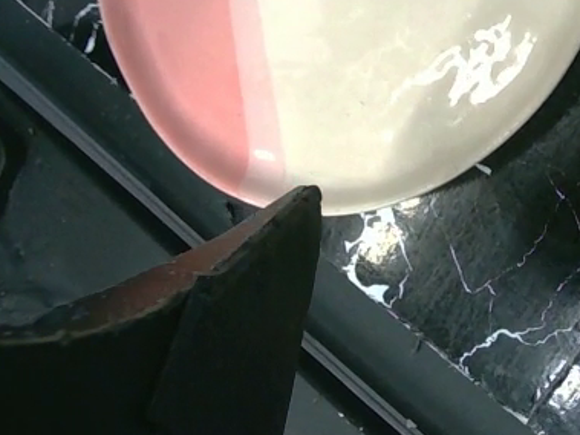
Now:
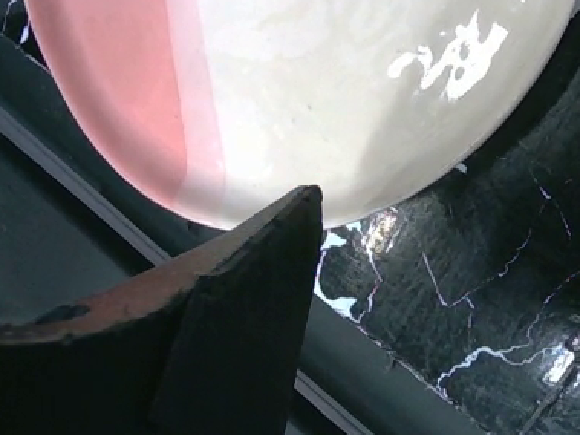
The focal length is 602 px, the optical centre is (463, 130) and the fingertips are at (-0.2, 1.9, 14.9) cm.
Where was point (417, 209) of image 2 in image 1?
[445, 205]
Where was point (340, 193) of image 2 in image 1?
[378, 184]
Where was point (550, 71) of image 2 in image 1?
[564, 86]
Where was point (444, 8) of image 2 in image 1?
[477, 16]
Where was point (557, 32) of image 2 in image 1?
[572, 51]
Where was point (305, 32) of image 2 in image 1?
[354, 38]
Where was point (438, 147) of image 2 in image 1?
[462, 147]
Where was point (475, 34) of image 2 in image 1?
[501, 44]
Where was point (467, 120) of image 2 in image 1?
[488, 124]
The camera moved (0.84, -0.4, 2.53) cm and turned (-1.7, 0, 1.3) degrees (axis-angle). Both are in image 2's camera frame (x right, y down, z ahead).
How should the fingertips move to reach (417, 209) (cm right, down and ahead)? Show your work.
Match in image 1: (445, 205)
Lens distortion: small
Without the rotation = (445, 205) rotated by (1.7, 0, -1.3) degrees = (447, 187)
Parallax in x = 447 - 417 = 30 px
Pixels from centre = 447 - 463 = -16 px
Depth = (focal length * move right - pixels from centre * move ahead) / parallax = (602 * 0.84 - (-16) * 2.53) / 30 = (505.68 - (-40.48)) / 30 = 546.16 / 30 = 18.2 cm
Right of the camera = (x - centre x) * depth / focal length = (417 - 463) * 18.2 / 602 = -1.4 cm
Down from the camera = (y - centre y) * depth / focal length = (209 - 130) * 18.2 / 602 = 2.4 cm
Offset = (right, down, depth) - fingertips = (-1.4, 2.4, 18.2) - (-0.2, 1.9, 14.9) = (-1.2, 0.5, 3.3) cm
Between the fingers? no
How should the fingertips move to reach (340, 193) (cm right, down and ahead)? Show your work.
Match in image 1: (378, 184)
Lens distortion: small
Without the rotation = (378, 184) rotated by (1.7, 0, -1.3) degrees = (379, 168)
Parallax in x = 379 - 340 = 39 px
Pixels from centre = 379 - 463 = -84 px
Depth = (focal length * move right - pixels from centre * move ahead) / parallax = (602 * 0.84 - (-84) * 2.53) / 39 = (505.68 - (-212.52)) / 39 = 718.2 / 39 = 18.4 cm
Right of the camera = (x - centre x) * depth / focal length = (340 - 463) * 18.4 / 602 = -3.8 cm
Down from the camera = (y - centre y) * depth / focal length = (193 - 130) * 18.4 / 602 = 1.9 cm
Offset = (right, down, depth) - fingertips = (-3.8, 1.9, 18.4) - (-0.2, 1.9, 14.9) = (-3.6, 0.0, 3.5) cm
Between the fingers? no
